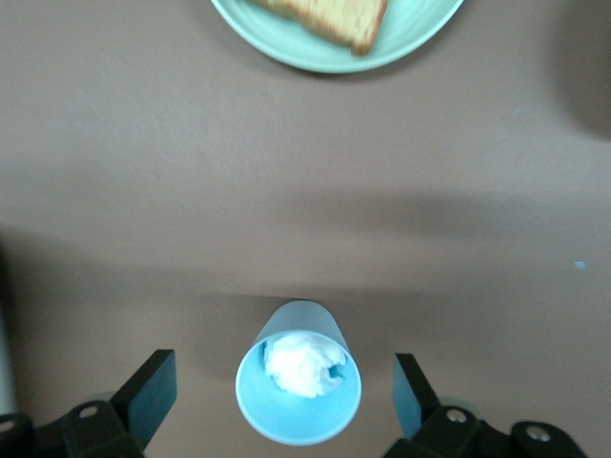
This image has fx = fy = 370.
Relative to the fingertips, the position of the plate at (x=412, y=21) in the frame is higher.
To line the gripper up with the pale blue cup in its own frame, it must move 71 mm down.
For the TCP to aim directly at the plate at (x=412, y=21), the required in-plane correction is 84 mm to the right and 203 mm up.
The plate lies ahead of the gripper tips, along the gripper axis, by 114 mm.
